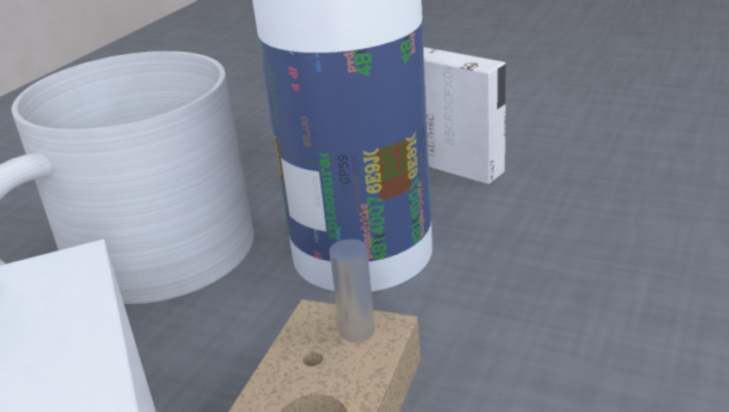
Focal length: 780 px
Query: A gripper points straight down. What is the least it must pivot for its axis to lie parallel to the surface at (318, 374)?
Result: 90 degrees
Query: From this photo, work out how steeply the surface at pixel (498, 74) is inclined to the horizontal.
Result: 89 degrees
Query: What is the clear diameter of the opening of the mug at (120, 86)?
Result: 0.083 meters
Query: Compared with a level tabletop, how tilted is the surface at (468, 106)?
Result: 90 degrees
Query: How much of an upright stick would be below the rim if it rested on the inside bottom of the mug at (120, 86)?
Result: 0.079 meters
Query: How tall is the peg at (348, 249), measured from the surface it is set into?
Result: 0.034 meters
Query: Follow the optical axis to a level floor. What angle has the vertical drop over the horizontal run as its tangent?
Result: 30 degrees
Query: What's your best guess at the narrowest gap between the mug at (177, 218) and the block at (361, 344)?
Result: 0.062 meters
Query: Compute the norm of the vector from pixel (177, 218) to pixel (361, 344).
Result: 0.100 meters
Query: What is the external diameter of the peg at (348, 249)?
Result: 0.012 meters
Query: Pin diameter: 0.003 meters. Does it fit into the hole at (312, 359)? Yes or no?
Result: yes
